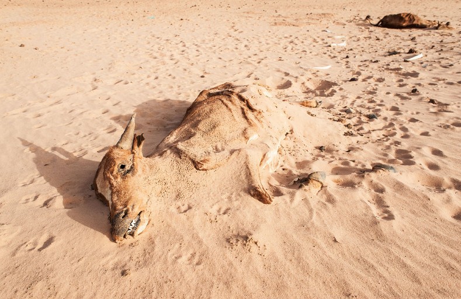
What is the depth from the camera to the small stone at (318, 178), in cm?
301.4
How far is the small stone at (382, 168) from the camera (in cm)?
325.2
